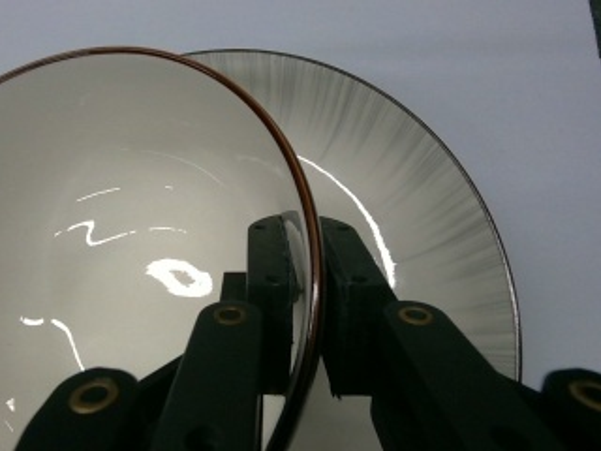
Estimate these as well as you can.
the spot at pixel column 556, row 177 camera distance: 14.8 cm
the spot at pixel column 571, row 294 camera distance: 13.5 cm
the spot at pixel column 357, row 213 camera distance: 14.5 cm
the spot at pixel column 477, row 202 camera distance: 11.6 cm
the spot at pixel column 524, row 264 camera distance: 13.9 cm
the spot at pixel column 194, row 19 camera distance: 19.0 cm
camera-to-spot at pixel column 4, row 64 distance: 19.5 cm
